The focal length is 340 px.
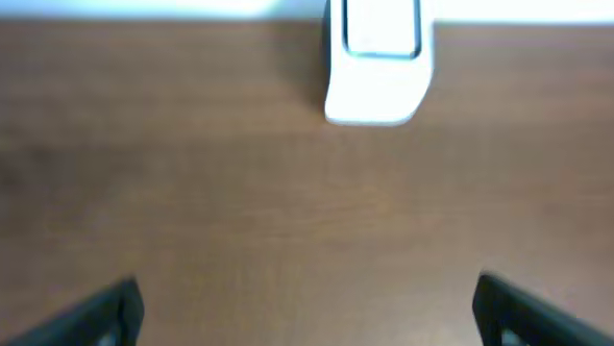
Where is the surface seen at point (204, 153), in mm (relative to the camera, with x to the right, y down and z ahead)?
(-90, -17, 299)

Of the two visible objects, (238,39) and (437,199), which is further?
(238,39)

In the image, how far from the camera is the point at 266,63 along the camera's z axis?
341 mm

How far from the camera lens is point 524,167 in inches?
13.17

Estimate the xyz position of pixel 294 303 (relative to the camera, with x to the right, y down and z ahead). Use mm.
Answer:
(-10, 102, 264)

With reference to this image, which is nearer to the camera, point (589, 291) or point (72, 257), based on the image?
point (72, 257)

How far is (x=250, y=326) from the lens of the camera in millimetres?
255

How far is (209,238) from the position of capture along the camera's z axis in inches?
10.79

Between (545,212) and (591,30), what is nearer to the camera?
(545,212)

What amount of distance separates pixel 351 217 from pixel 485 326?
20.7cm

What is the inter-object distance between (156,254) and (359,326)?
16.8 centimetres

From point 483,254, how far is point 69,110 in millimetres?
387

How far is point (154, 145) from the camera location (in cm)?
29.6

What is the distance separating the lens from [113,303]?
0.265ft

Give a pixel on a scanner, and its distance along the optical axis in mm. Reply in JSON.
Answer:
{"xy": [377, 62], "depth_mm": 289}

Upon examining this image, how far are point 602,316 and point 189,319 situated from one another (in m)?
0.348

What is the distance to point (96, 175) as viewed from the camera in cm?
28.1

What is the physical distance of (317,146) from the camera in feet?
1.033
